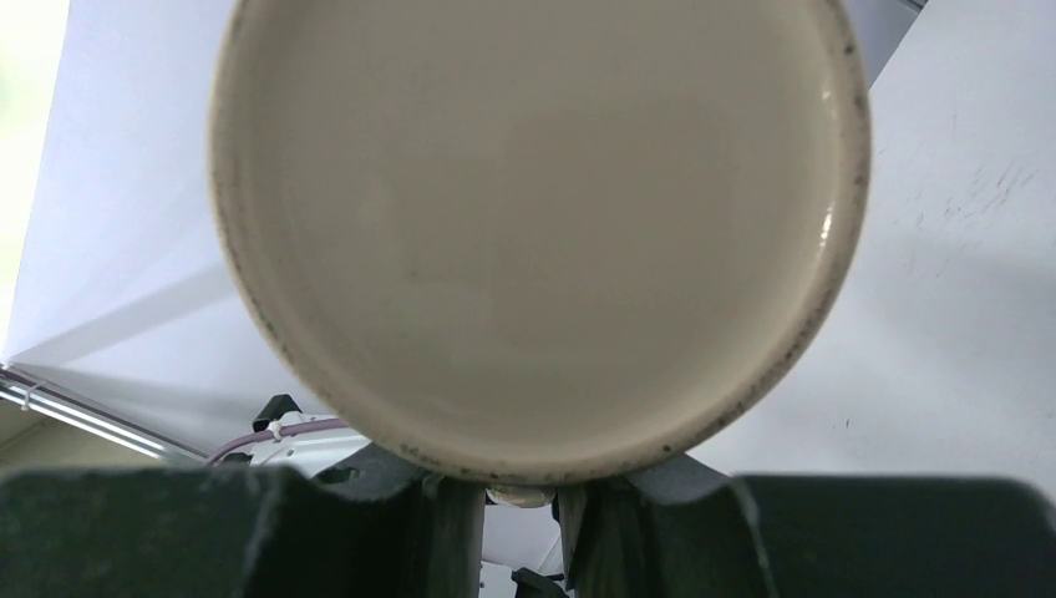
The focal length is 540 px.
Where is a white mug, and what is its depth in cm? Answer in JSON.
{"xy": [541, 183], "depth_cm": 7.6}
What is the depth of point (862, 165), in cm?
7.2
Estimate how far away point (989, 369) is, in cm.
32.4
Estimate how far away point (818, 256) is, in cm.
7.3
